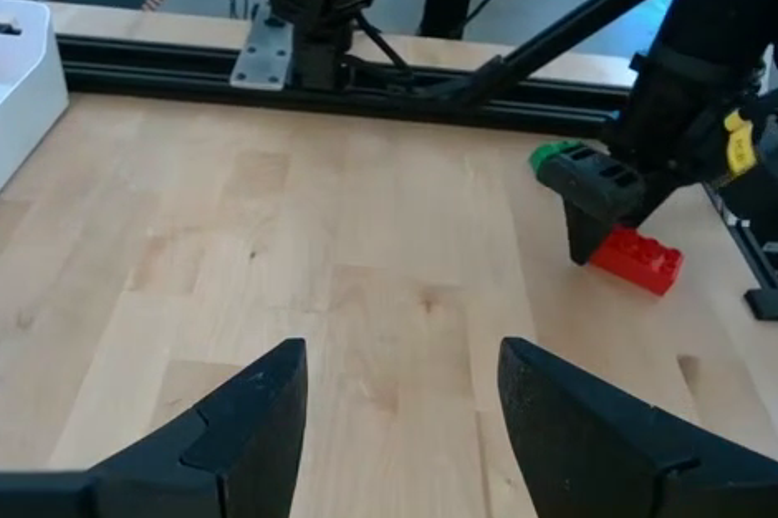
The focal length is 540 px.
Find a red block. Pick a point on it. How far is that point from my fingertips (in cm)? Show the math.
Where the fingertips would meet: pixel (401, 372), depth: about 11.0 cm
Red block: pixel (633, 255), depth: about 38.8 cm
Ahead = object depth - fingertip depth = 38.8 - 11.0 = 27.8 cm
Right of the fingertips: about 19.5 cm
Down from the fingertips: about -3.6 cm
Total distance = sqrt(ahead^2 + right^2 + down^2) = sqrt(27.8^2 + 19.5^2 + (-3.6)^2) = 34.1 cm
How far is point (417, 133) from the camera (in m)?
0.50
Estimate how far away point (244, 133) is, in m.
0.48
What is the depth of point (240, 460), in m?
0.07
